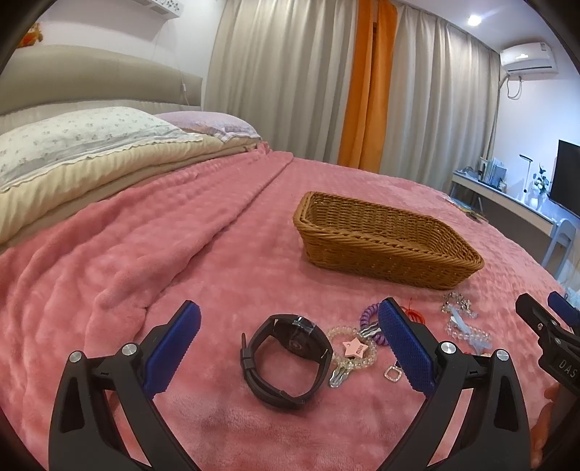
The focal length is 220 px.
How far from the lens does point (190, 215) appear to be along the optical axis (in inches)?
13.80

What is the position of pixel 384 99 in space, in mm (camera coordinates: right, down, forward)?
(893, -1318, 1655)

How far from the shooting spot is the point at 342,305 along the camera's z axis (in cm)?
22.6

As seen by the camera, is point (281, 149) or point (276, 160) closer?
point (276, 160)

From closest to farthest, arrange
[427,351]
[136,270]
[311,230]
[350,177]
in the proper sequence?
[427,351] < [136,270] < [311,230] < [350,177]

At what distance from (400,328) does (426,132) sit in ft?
7.726

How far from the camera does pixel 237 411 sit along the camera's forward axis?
11.1 cm

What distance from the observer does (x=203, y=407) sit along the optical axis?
10.7 cm

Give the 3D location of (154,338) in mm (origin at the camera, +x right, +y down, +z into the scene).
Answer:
(-54, 39, 70)

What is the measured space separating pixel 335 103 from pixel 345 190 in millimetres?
1484

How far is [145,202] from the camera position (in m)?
0.330

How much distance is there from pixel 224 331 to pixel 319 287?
0.397 ft

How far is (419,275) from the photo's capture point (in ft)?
0.851

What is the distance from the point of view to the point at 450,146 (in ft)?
5.595

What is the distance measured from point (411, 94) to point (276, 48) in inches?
53.40

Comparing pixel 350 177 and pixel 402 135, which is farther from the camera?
pixel 402 135

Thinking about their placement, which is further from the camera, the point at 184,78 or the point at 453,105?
the point at 453,105

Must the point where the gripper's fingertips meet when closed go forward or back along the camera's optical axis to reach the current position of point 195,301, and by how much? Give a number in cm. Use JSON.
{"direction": "forward", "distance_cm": 6.7}

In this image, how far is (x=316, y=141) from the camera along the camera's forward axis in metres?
1.890

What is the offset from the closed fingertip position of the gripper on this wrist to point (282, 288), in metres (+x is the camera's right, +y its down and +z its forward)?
(-0.008, 0.018, 0.108)

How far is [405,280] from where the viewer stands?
0.270m

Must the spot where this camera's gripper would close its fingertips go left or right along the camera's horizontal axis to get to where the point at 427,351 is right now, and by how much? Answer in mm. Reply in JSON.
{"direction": "right", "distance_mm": 51}

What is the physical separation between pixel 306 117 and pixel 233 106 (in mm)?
723

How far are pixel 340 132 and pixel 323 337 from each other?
2019 mm

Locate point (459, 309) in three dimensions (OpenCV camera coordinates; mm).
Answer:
(228, 94, 224)

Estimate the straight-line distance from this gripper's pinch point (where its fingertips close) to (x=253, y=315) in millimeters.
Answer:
82

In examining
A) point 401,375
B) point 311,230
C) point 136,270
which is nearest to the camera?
point 401,375
